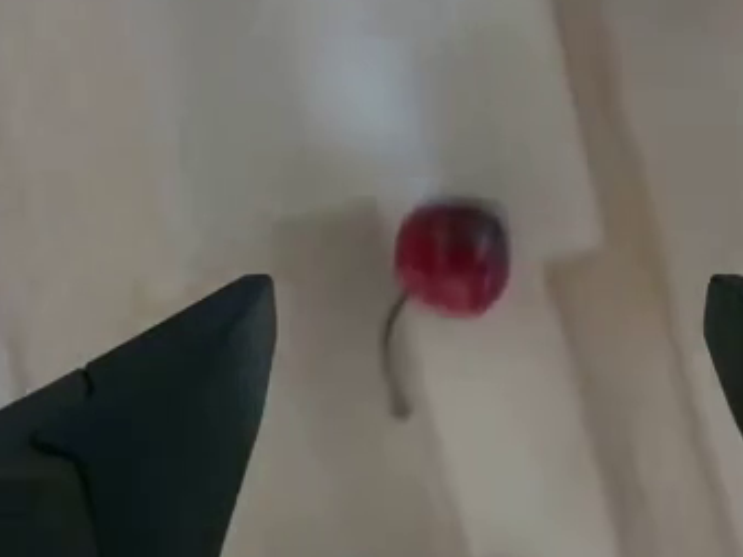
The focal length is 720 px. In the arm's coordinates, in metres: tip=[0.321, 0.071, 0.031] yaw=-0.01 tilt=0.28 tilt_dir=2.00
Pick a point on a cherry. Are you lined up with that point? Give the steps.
Cherry: at (452, 257)
Where the gripper would land: (519, 258)
Offset right in the image ~ -0.012 m
Offset up in the image ~ 0.002 m
Image right, in the arm's axes = (cos(yaw), sin(yaw)) = (cos(-0.01), sin(-0.01)) = (1.000, -0.010)
Image up, in the arm's axes = (-sin(yaw), cos(yaw)) = (0.010, 1.000)
Move = offset right * image right + offset up * image up = -0.012 * (1.000, -0.010) + 0.002 * (0.010, 1.000) = (-0.012, 0.002) m
New position = tip + move = (0.321, 0.071) + (-0.012, 0.002) = (0.309, 0.073) m
Distance to move = sqrt((-0.012)**2 + 0.002**2) = 0.012 m
Lined up (within 0.02 m)? 0.012 < 0.02, so yes
